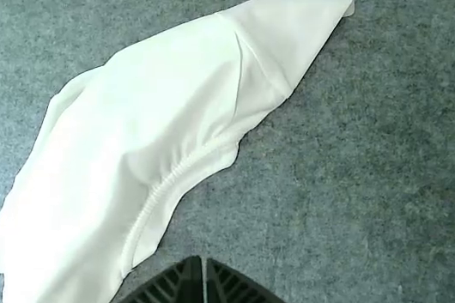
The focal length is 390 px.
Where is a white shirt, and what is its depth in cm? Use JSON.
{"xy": [139, 151], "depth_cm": 26.8}
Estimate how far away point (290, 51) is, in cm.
28.6
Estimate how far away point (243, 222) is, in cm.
30.2
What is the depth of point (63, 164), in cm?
27.0
